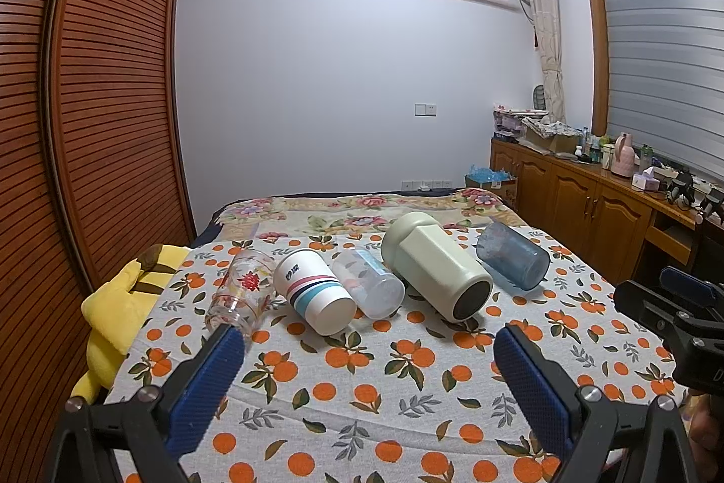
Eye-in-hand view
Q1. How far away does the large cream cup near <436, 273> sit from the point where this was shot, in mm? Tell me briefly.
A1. The estimated depth of the large cream cup near <436, 273> from the camera is 331 mm.

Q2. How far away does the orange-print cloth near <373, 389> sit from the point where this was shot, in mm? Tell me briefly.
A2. The estimated depth of the orange-print cloth near <373, 389> from the camera is 258 mm.

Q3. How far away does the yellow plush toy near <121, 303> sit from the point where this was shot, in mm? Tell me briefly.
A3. The estimated depth of the yellow plush toy near <121, 303> from the camera is 430 mm.

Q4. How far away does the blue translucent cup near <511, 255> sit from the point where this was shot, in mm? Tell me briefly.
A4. The estimated depth of the blue translucent cup near <511, 255> from the camera is 393 mm.

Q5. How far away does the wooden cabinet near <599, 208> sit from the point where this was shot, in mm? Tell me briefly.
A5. The estimated depth of the wooden cabinet near <599, 208> from the camera is 1294 mm.

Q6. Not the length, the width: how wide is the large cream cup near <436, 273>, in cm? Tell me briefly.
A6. The real-world width of the large cream cup near <436, 273> is close to 7.2 cm.

